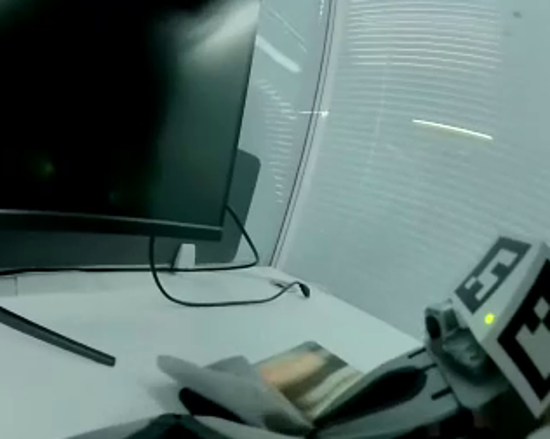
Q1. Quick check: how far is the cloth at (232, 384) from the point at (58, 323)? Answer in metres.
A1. The distance is about 0.192 m.

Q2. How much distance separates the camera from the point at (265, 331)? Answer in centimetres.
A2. Close to 35.1 cm.

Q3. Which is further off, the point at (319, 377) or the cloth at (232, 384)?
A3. The point at (319, 377) is further away.

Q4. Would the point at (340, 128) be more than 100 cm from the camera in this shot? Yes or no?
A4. no

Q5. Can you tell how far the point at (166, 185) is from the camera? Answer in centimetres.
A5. Somewhere near 24.4 cm.

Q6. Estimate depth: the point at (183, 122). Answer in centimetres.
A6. That's 25.1 cm.

